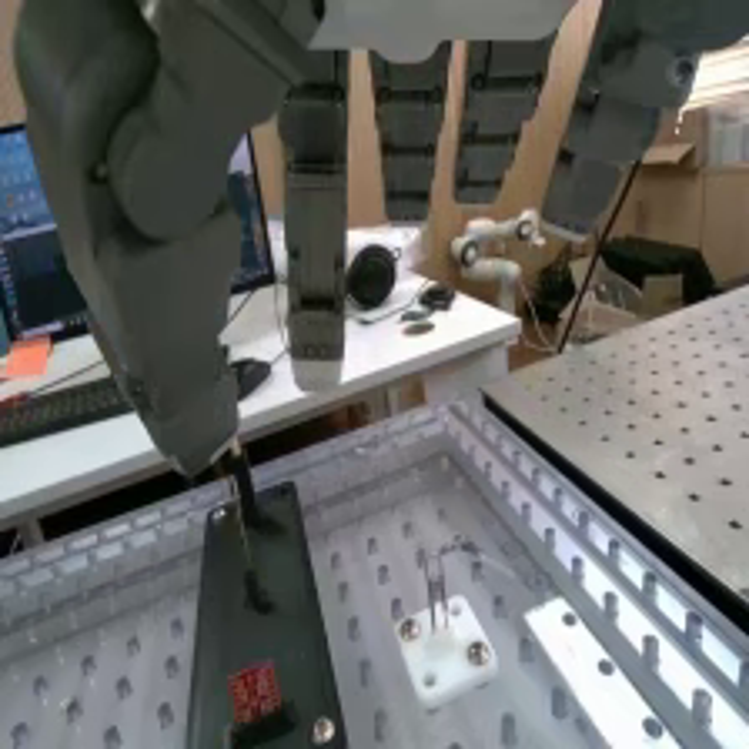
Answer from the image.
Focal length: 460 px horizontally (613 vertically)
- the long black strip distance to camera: 10 inches
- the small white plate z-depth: 8 inches
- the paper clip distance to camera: 10 inches
